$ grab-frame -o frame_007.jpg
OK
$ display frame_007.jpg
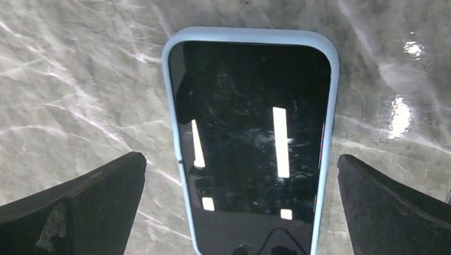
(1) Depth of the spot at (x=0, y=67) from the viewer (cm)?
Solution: approximately 18.9 cm
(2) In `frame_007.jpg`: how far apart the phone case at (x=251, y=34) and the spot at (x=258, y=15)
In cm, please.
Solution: approximately 1.1 cm
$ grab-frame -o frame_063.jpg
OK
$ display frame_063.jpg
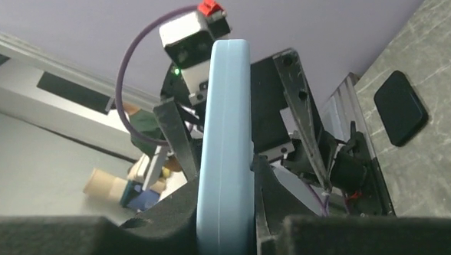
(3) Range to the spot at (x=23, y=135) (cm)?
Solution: approximately 325.6 cm
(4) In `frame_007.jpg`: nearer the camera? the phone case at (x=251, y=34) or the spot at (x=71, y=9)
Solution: the phone case at (x=251, y=34)
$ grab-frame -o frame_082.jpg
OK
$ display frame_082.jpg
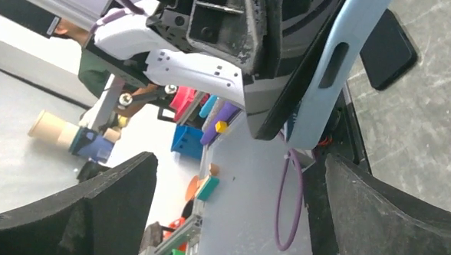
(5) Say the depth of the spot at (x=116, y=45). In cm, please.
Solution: approximately 48.3 cm
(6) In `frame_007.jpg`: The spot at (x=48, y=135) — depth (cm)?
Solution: approximately 20.9 cm
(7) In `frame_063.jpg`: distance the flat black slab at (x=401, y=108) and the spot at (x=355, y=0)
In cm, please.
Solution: approximately 26.6 cm
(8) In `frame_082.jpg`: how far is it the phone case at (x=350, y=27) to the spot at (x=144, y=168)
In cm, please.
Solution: approximately 9.2 cm
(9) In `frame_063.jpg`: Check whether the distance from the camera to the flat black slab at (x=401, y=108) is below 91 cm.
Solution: yes
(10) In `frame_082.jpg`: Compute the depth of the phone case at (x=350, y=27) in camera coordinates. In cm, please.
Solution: approximately 9.1 cm
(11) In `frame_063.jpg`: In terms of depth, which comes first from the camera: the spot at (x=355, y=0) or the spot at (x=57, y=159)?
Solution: the spot at (x=355, y=0)
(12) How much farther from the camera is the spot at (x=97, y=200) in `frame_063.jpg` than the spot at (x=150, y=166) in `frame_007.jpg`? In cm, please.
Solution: 288.3 cm
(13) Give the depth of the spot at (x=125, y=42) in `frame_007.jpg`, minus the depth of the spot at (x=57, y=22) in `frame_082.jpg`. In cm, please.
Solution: -70.1 cm
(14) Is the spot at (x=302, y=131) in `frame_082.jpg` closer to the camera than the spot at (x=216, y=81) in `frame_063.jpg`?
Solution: no
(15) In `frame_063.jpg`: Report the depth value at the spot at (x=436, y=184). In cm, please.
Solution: approximately 43.1 cm
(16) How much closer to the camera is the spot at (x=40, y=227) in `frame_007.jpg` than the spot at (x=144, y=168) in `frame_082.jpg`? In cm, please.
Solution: 5.3 cm
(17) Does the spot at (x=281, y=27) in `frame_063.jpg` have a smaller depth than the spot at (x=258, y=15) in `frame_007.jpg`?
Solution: no
